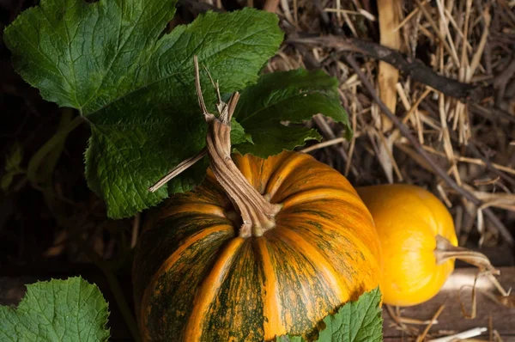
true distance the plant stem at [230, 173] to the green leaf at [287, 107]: 6.4 inches
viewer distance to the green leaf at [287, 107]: 38.4 inches
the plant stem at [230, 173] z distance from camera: 33.1 inches
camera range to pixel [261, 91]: 40.1 inches
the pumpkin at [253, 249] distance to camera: 34.7 inches
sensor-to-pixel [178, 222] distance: 36.4 inches
